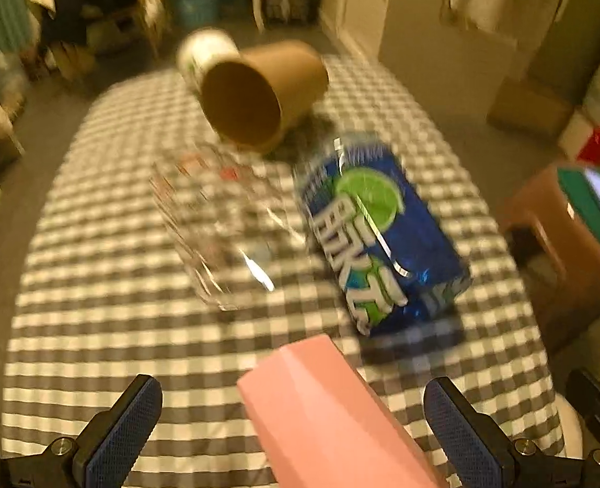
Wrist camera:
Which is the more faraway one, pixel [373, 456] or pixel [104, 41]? Pixel [104, 41].
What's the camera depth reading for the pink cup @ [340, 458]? ~10 centimeters.
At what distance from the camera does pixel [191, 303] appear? ~19 centimeters.
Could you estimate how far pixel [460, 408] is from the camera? ~8 centimeters.
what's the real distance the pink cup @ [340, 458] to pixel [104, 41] ~250 centimeters.
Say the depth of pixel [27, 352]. ~16 centimeters.
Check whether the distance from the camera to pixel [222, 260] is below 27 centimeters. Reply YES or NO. YES.
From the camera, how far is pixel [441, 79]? ~111 centimeters.
